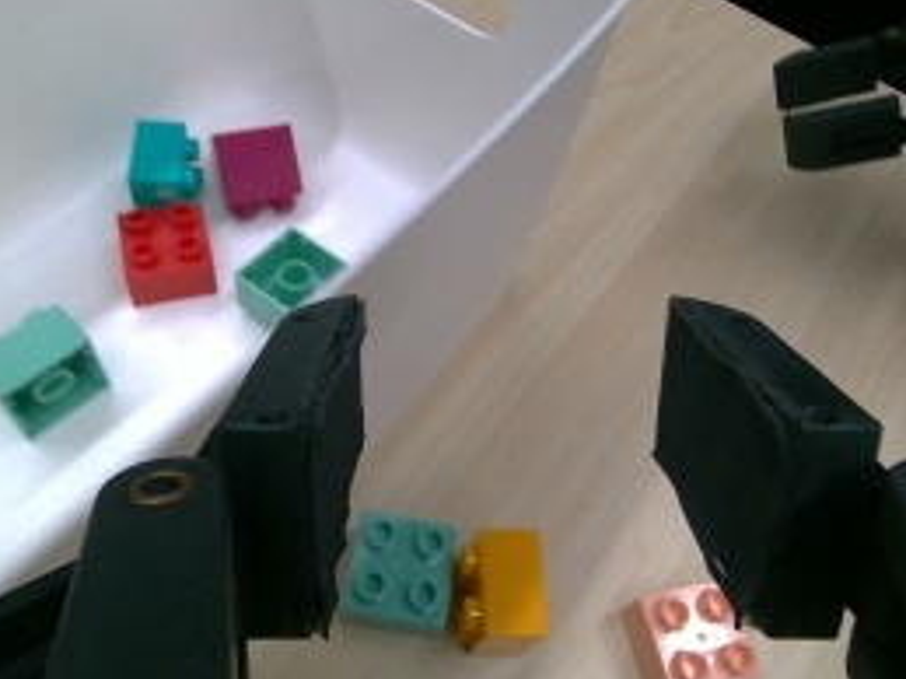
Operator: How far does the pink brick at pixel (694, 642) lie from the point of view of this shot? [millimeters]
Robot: 234 mm
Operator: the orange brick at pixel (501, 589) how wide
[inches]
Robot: 1.0 in
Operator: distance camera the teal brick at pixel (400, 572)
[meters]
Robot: 0.233 m
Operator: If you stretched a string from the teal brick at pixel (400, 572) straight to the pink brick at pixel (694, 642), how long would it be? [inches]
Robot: 3.7 in
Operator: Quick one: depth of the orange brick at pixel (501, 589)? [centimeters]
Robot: 22.2 cm
